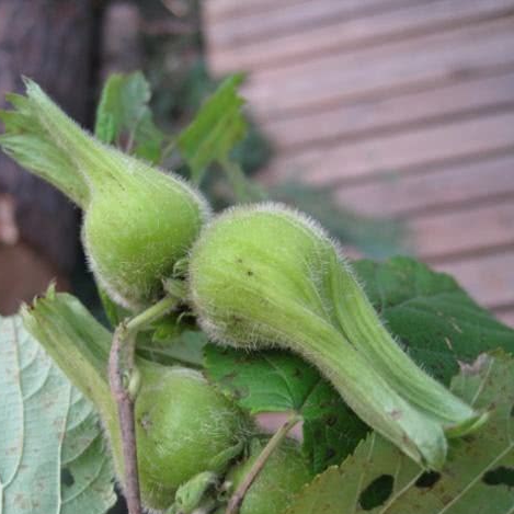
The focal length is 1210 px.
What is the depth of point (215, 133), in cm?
22.9
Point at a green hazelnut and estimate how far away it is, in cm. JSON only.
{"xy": [318, 323], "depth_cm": 15.5}
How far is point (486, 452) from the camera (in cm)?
15.3
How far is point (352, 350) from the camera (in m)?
0.153
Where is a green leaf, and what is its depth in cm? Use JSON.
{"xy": [404, 316], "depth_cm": 19.2}
